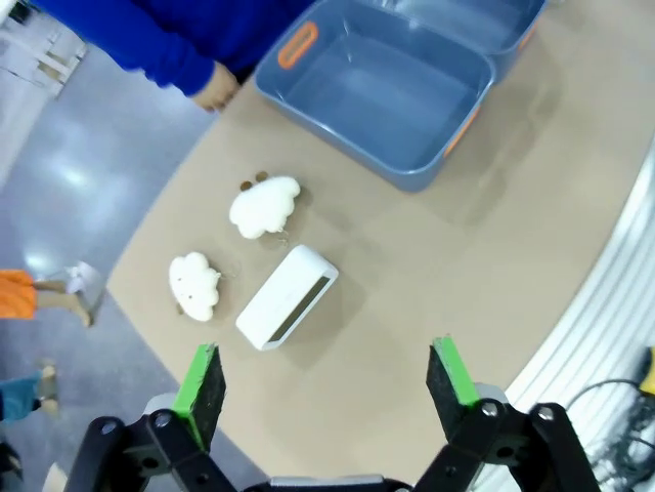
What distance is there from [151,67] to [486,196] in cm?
54.9

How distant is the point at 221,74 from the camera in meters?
0.585

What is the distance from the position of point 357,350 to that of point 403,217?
7.15 inches

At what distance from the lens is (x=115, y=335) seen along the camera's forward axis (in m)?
1.720

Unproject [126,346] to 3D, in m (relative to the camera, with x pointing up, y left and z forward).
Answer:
(-0.492, 1.038, 1.691)

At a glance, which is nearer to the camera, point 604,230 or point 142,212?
point 604,230

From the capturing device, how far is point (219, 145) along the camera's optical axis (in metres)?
0.573

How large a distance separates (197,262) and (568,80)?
2.038 feet

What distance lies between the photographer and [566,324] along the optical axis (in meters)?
0.519

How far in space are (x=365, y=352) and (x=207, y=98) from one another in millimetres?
500

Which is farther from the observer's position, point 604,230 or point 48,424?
point 48,424

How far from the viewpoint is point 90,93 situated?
6.934 feet

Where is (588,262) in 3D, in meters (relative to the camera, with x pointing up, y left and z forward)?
(-0.015, -0.341, 0.400)

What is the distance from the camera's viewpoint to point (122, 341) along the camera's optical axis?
1.702 metres

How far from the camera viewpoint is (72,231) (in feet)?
6.346

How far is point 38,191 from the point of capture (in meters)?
2.138

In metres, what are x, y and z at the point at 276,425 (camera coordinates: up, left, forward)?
(-0.245, 0.070, 0.482)

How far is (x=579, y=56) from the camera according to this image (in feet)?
1.420

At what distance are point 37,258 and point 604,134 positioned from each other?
9.553ft

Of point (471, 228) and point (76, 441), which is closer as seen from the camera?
point (471, 228)

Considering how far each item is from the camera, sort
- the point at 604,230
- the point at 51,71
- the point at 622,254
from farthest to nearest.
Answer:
the point at 51,71 → the point at 622,254 → the point at 604,230

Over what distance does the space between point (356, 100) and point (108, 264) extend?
5.912 ft

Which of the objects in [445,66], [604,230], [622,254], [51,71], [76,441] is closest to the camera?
[604,230]
